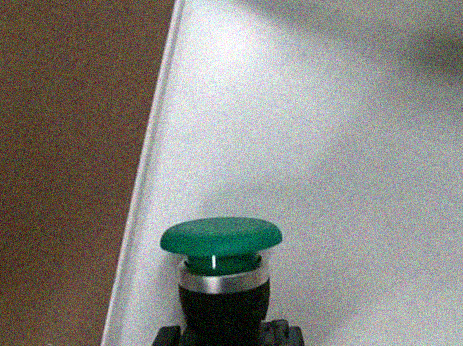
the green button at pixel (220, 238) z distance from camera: 5 inches.
